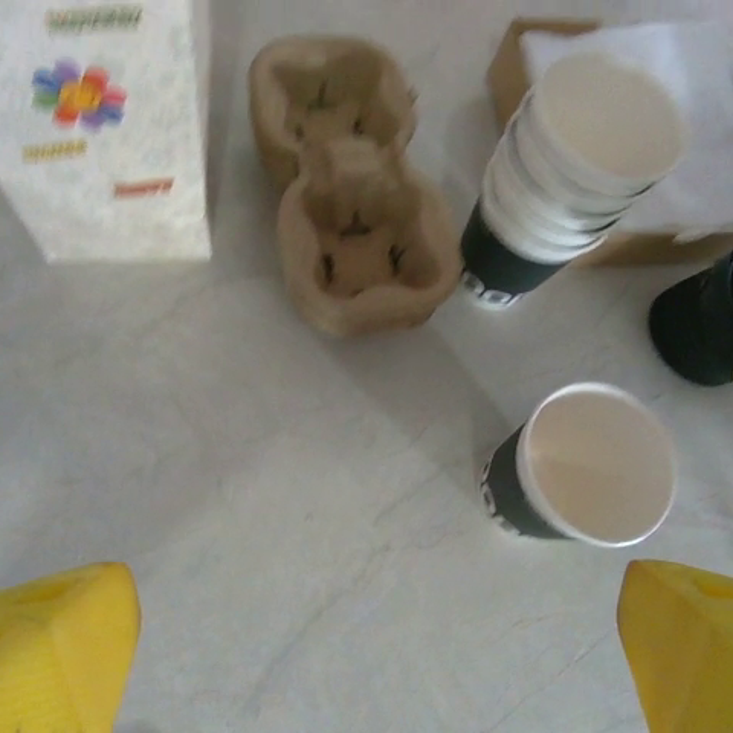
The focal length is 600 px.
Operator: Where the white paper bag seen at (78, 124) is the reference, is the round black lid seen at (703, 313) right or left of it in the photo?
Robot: right
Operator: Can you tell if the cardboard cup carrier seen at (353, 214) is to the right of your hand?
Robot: no
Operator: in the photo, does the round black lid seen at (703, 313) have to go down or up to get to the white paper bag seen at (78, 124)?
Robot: up
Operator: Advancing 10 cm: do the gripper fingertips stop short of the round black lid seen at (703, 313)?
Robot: yes
